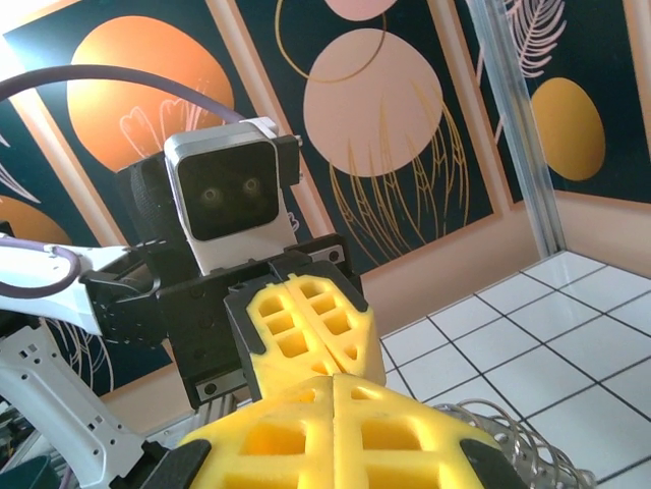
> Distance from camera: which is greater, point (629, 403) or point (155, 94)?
Point (155, 94)
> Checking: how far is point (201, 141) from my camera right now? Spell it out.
Sixteen centimetres
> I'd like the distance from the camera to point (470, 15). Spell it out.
Seventy-one centimetres
